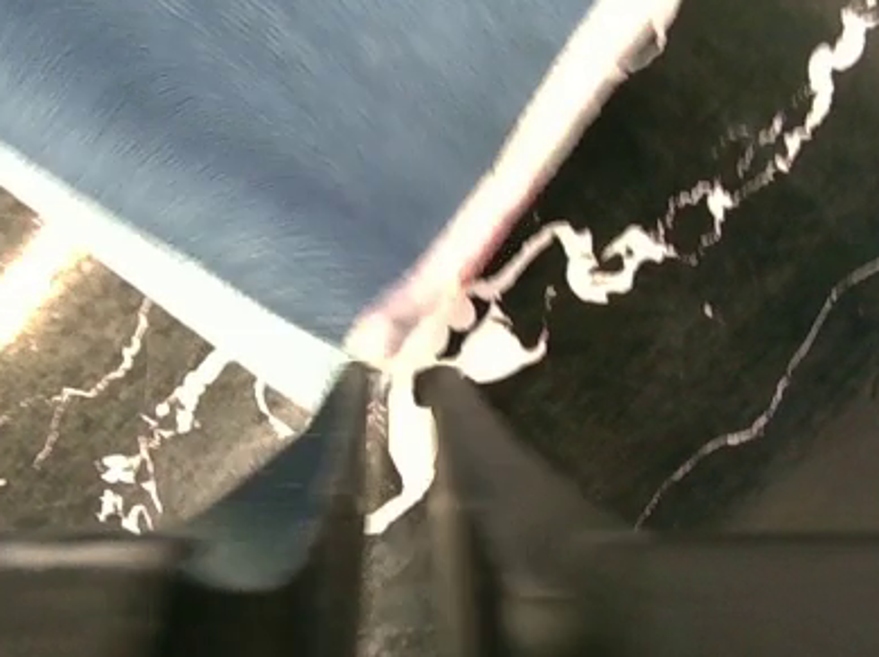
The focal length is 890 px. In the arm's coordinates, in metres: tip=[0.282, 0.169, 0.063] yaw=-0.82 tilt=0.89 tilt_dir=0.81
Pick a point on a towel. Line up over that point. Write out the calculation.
Towel: pixel (254, 1)
Going straight down, the gripper lands at: (420, 361)
Error right in the picture ≈ -0.029 m
Error up in the picture ≈ 0.074 m
Picture right, in the arm's axes = (cos(yaw), sin(yaw)) = (cos(-0.82), sin(-0.82)) = (0.682, -0.731)
Picture up, in the arm's axes = (-sin(yaw), cos(yaw)) = (0.731, 0.682)
Move = error right × picture right + error up × picture up = -0.029 × (0.682, -0.731) + 0.074 × (0.731, 0.682) = (0.034, 0.072) m
Target = tip + move = (0.282, 0.169) + (0.034, 0.072) = (0.316, 0.241) m
Distance to move = √(0.034² + 0.072²) = 0.080 m
Already lined up (within 0.02 m)? 0.080 ≥ 0.02, so no
